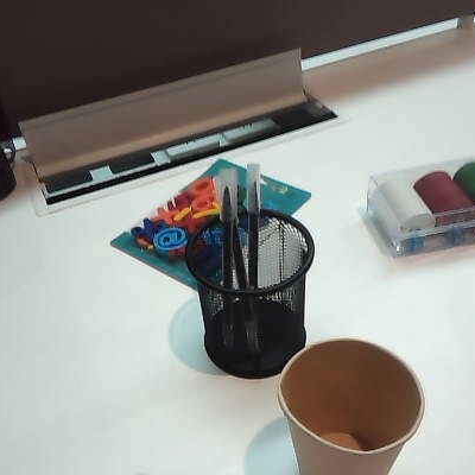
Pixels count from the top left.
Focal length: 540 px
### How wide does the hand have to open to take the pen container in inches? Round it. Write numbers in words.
Three inches.

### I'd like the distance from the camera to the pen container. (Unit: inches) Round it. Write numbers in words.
Fourteen inches.

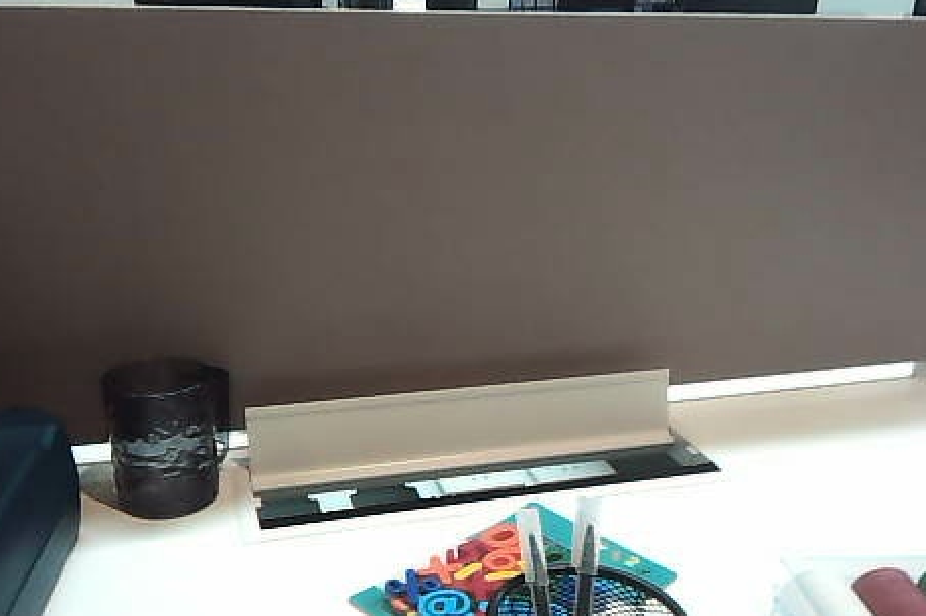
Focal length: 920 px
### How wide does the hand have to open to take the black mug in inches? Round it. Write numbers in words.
Three inches.

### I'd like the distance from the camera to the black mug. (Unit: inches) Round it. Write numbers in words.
Twenty-six inches.

